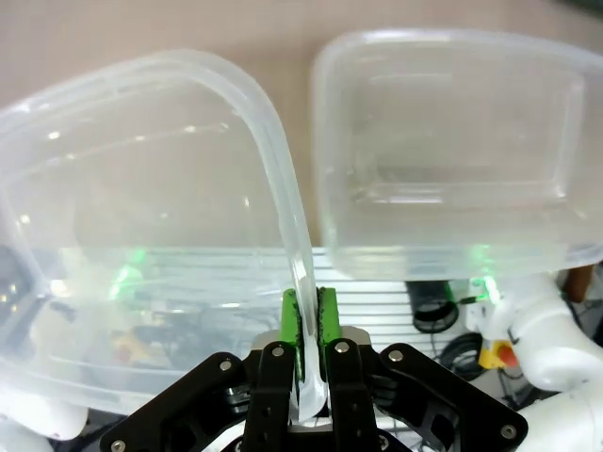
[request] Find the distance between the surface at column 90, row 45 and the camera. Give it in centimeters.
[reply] roughly 29.0 centimeters
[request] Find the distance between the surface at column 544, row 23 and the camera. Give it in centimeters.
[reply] roughly 23.7 centimeters
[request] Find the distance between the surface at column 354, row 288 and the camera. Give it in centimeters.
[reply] roughly 63.7 centimeters
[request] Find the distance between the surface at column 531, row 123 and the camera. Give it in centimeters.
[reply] roughly 29.9 centimeters
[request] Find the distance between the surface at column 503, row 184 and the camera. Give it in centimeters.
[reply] roughly 34.2 centimeters
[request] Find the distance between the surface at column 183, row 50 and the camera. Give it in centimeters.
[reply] roughly 29.0 centimeters
